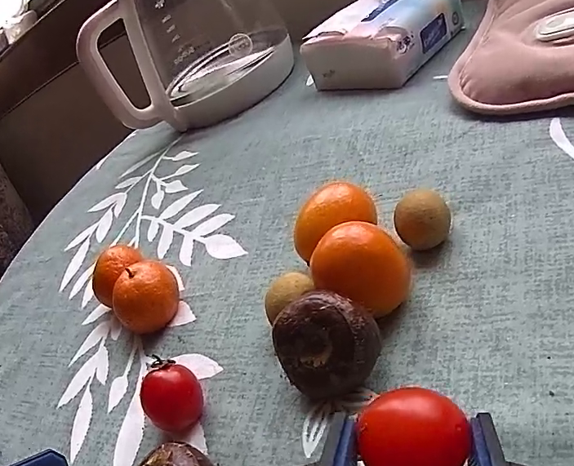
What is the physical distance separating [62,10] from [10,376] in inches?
25.84

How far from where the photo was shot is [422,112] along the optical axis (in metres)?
0.316

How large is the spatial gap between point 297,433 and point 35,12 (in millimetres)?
1032

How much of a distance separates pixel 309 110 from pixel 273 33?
14.1 cm

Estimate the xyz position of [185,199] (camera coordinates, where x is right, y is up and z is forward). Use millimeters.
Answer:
(-77, 26, 375)

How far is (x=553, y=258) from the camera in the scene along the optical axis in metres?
0.186

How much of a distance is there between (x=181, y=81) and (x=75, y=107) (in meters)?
0.463

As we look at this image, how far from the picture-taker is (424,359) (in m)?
0.180

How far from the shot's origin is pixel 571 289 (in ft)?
0.562

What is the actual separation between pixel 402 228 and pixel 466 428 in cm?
12.8

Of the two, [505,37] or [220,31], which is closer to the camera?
[505,37]

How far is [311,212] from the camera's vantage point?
9.16 inches

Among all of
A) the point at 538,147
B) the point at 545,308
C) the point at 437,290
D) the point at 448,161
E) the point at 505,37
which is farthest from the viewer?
the point at 505,37

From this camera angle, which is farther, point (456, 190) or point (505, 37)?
point (505, 37)

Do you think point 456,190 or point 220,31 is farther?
point 220,31

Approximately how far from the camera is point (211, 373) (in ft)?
0.753

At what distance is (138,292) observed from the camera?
0.857 ft

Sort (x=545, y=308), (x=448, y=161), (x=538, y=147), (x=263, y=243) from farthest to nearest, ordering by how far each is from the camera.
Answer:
1. (x=263, y=243)
2. (x=448, y=161)
3. (x=538, y=147)
4. (x=545, y=308)

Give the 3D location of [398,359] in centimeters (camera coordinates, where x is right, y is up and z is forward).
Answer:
(4.2, -4.9, 18.6)

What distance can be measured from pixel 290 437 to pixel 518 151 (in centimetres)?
18.5

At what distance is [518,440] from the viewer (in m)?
0.137

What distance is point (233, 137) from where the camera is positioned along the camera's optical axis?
16.72 inches

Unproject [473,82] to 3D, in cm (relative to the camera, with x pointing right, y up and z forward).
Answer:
(11.4, 10.0, 29.7)
